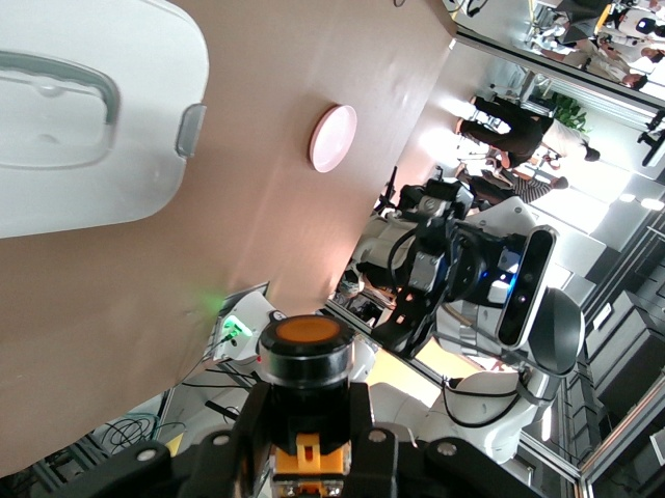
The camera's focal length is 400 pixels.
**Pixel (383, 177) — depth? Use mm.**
It's about 1592 millimeters away.

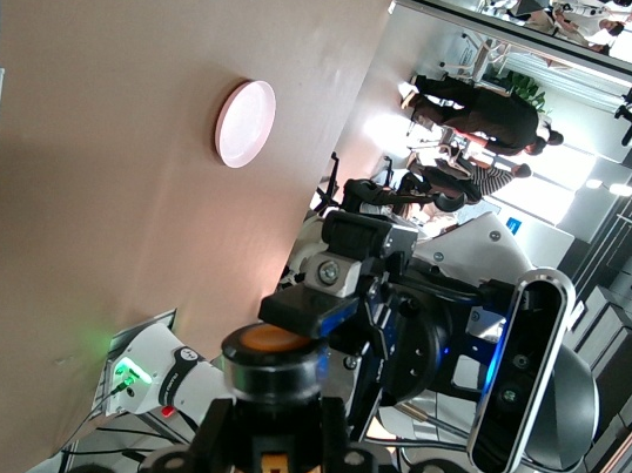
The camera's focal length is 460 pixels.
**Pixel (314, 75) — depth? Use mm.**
It's about 1151 millimeters away.

